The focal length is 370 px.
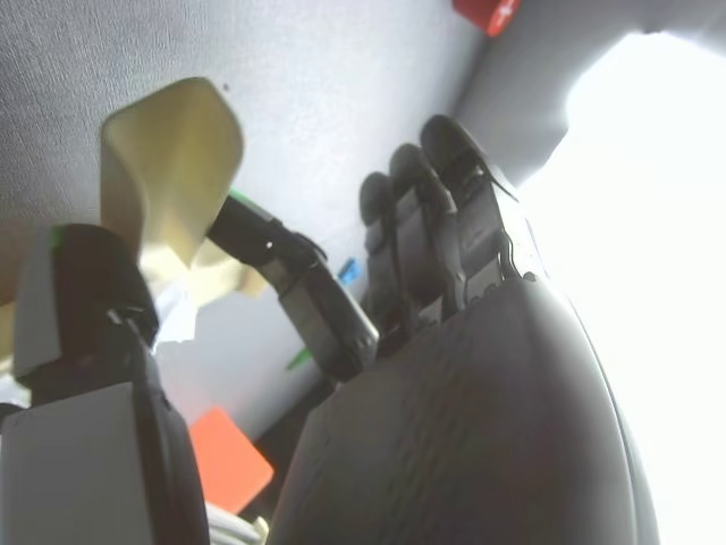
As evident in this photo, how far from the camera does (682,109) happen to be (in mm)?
254

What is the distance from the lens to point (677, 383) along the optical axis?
0.427 meters

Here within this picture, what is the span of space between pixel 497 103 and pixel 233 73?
0.257 metres

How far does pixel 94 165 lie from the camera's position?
0.137 meters

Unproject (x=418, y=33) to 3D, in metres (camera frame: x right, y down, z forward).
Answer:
(0.019, -0.161, 0.233)

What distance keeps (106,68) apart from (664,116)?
12.90 inches

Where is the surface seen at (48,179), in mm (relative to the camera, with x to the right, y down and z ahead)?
(-118, -38, 127)

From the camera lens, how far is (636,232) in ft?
1.118

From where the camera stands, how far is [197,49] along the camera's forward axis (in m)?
0.136

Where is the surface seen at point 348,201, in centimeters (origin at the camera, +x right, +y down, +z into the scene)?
(-3.6, -8.0, 33.5)

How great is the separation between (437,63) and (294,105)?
0.137 meters

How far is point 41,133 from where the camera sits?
115 mm

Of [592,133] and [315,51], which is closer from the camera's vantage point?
[315,51]

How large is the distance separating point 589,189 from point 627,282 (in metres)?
0.114

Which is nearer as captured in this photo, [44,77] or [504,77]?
[44,77]

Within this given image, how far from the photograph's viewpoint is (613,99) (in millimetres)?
277

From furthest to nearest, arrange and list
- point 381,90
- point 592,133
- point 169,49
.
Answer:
1. point 592,133
2. point 381,90
3. point 169,49

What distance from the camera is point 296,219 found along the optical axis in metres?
0.286

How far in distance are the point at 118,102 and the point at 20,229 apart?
0.190 ft

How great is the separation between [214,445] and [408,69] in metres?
0.422

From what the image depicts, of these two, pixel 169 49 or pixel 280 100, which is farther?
pixel 280 100

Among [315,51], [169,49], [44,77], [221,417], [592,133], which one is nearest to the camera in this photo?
[44,77]

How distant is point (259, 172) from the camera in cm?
21.4
